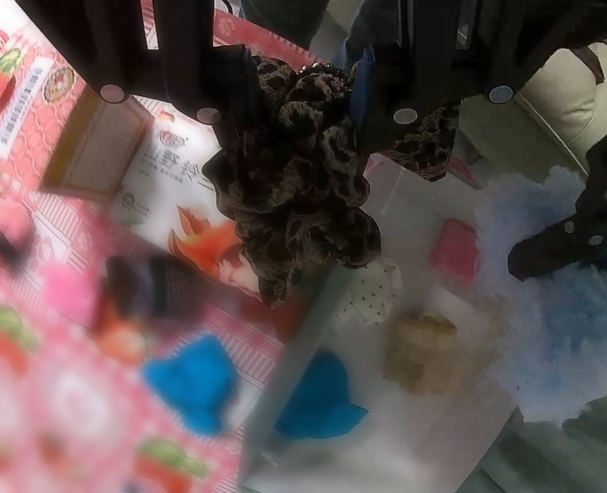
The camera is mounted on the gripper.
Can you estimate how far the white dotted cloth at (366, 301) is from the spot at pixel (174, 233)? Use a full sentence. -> The distance of the spot at pixel (174, 233) from the white dotted cloth at (366, 301) is about 153 mm.
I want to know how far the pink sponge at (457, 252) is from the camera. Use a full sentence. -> As far as I can tell, the pink sponge at (457, 252) is 280 mm from the camera.
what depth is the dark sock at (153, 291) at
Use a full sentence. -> The camera sees the dark sock at (153, 291) at a depth of 227 mm.
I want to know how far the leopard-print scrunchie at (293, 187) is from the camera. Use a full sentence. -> In this image, the depth of the leopard-print scrunchie at (293, 187) is roughly 91 mm.
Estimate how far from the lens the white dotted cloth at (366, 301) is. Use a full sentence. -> Measured from the camera, the white dotted cloth at (366, 301) is 244 mm away.
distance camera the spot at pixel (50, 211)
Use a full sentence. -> The spot at pixel (50, 211) appears at a camera distance of 257 mm.
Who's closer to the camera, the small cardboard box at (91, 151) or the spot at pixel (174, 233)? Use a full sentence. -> Between the small cardboard box at (91, 151) and the spot at pixel (174, 233), the lens is nearest to the small cardboard box at (91, 151).
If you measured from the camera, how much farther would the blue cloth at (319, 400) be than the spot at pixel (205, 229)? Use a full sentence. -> The depth of the blue cloth at (319, 400) exceeds that of the spot at pixel (205, 229) by 39 mm.
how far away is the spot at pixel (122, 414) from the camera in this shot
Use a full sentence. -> Measured from the camera, the spot at pixel (122, 414) is 271 mm away.
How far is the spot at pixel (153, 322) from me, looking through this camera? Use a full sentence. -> Seen from the camera, the spot at pixel (153, 322) lies at a depth of 272 mm.
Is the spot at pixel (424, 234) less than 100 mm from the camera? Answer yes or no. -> No
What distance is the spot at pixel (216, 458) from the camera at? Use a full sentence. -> In this image, the depth of the spot at pixel (216, 458) is roughly 282 mm.
